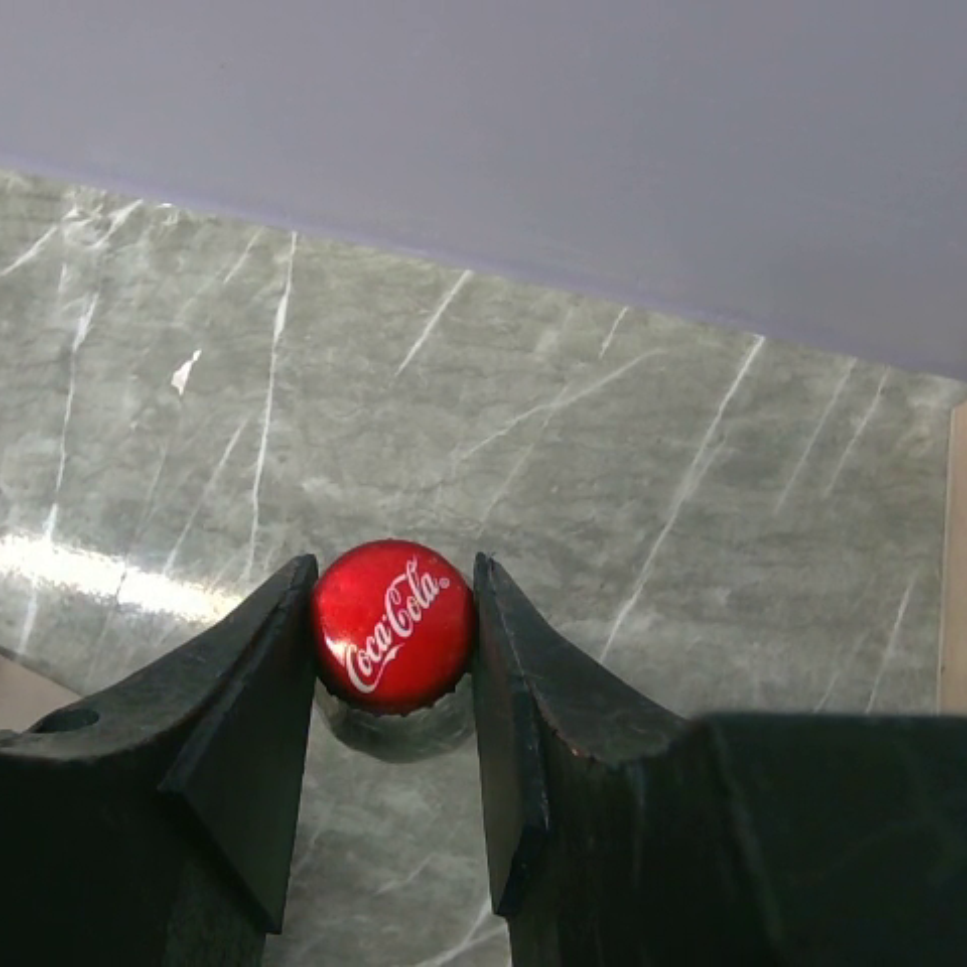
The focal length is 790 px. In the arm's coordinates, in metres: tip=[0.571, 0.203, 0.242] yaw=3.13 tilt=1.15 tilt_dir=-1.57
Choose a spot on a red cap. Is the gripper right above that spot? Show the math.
Red cap: pixel (391, 603)
Going straight down, the gripper lands at: (394, 577)
Offset right in the picture ≈ 0.001 m
Offset up in the picture ≈ -0.008 m
Picture right, in the arm's axes = (cos(yaw), sin(yaw)) = (cos(3.13), sin(3.13)) = (-1.000, 0.012)
Picture up, in the arm's axes = (-sin(yaw), cos(yaw)) = (-0.012, -1.000)
Move = offset right × picture right + offset up × picture up = 0.001 × (-1.000, 0.012) + (-0.008) × (-0.012, -1.000) = (-0.001, 0.008) m
New position = tip + move = (0.571, 0.203) + (-0.001, 0.008) = (0.570, 0.211) m
Length of the move = √((-0.001)² + 0.008²) = 0.008 m
Lined up (within 0.02 m)? 0.008 < 0.02, so yes
